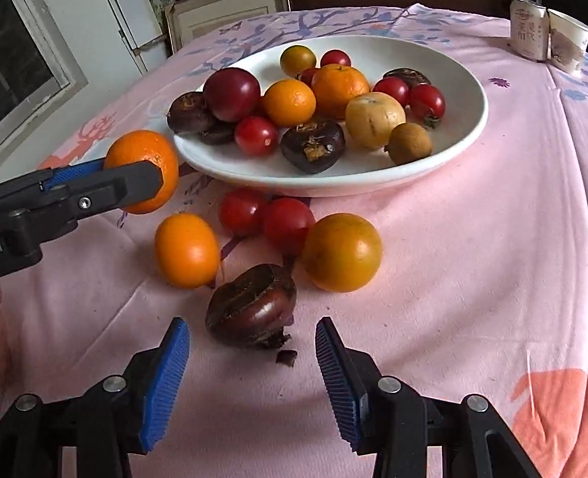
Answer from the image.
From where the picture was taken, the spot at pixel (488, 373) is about one hundred seven millimetres away.
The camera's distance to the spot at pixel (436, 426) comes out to sixty-seven millimetres.
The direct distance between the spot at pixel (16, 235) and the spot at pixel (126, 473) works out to eighty millimetres.
